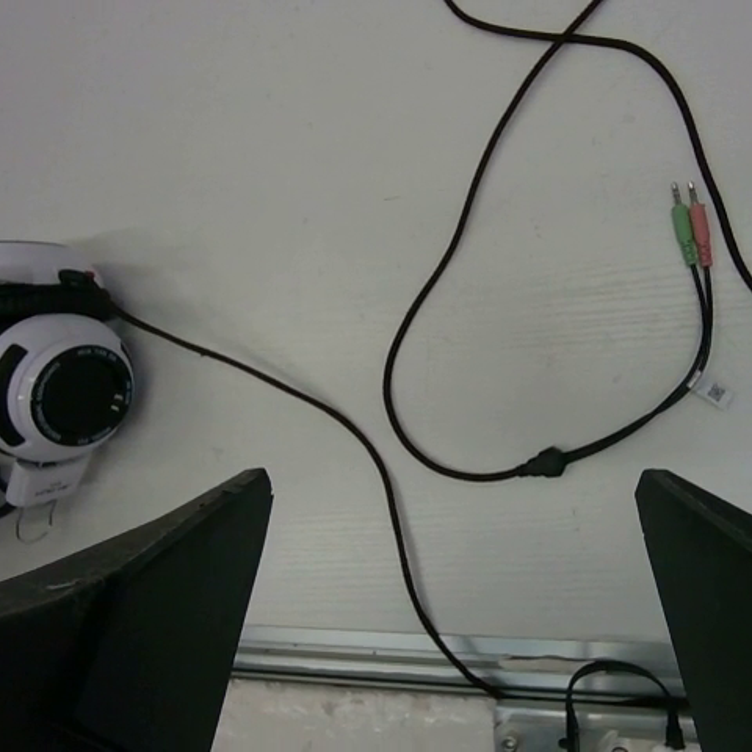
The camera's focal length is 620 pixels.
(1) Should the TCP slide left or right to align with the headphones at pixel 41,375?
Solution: left
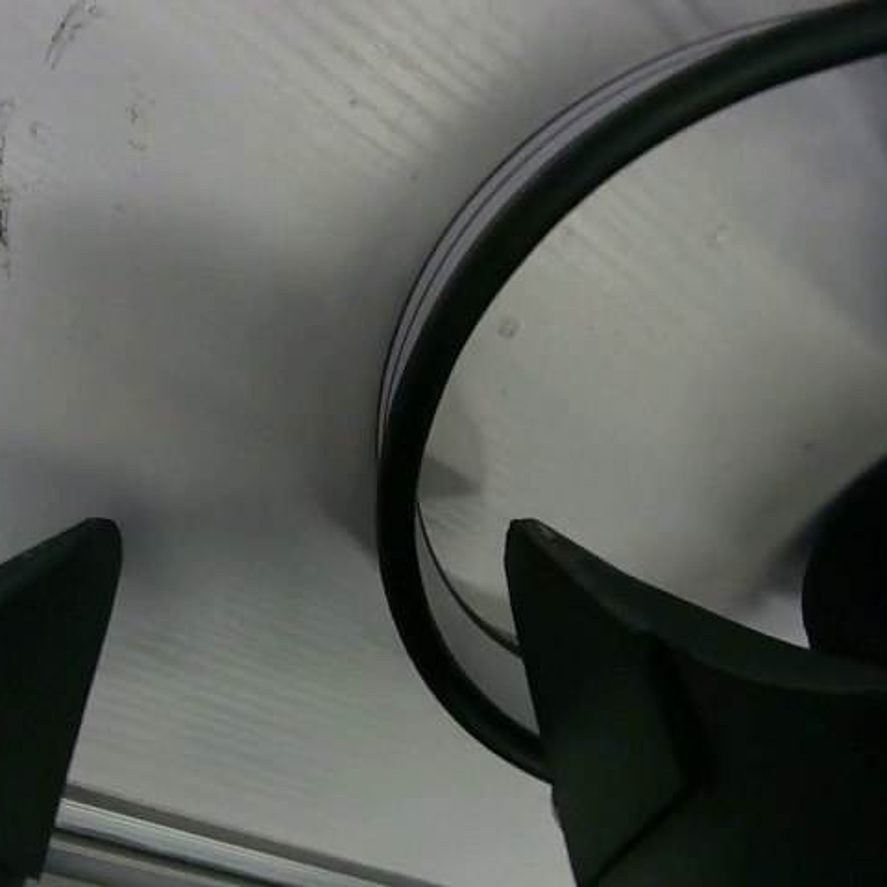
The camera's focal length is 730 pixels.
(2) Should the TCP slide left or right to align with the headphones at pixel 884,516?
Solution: right
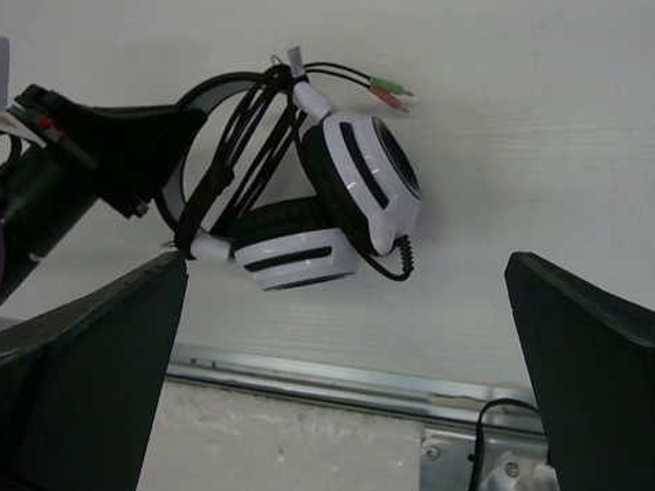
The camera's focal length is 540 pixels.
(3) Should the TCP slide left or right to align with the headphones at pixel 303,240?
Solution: left
